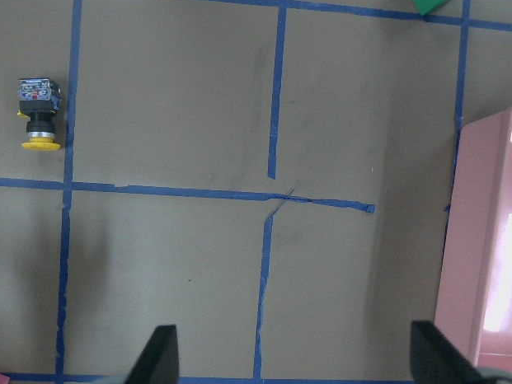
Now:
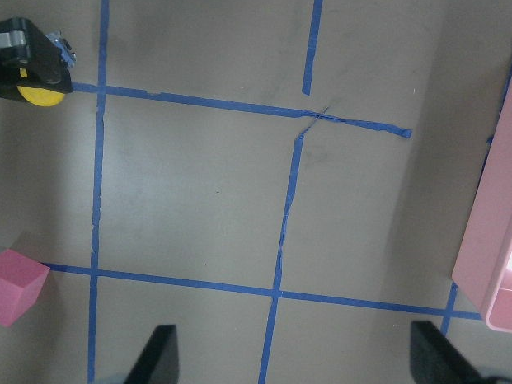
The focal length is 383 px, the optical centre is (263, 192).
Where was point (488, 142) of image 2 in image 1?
[446, 211]
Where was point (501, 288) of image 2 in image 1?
[481, 353]
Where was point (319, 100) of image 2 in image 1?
[285, 182]
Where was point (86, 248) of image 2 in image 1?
[50, 353]
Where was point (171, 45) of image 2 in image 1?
[137, 140]
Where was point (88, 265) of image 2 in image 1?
[53, 371]
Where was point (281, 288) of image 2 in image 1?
[262, 376]
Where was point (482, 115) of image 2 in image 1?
[437, 187]
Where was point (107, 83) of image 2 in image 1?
[73, 179]
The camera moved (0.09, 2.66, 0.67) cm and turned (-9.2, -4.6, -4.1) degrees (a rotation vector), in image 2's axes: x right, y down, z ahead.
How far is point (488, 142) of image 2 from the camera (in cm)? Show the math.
Match in image 1: (446, 211)
Lens distortion: small
With the camera's turn undone = (446, 211) rotated by (9.2, 4.6, 4.1) degrees = (486, 164)
Parallax in y = 164 - 142 = 22 px
Pixels from centre = 164 - 192 = -28 px
Depth = (focal length · move down - pixels from centre · move ahead) / parallax = (383 · 2.66 - (-28) · 0.67) / 22 = (1018.78 - (-18.76)) / 22 = 1037.54 / 22 = 47.2 cm
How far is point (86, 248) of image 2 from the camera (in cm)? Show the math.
Match in image 1: (50, 353)
Lens distortion: small
With the camera's turn undone = (50, 353) rotated by (9.2, 4.6, 4.1) degrees = (90, 267)
Parallax in y = 267 - 248 = 19 px
Pixels from centre = 267 - 192 = 75 px
Depth = (focal length · move down - pixels from centre · move ahead) / parallax = (383 · 2.66 - 75 · 0.67) / 19 = (1018.78 - 50.25) / 19 = 968.53 / 19 = 51.0 cm
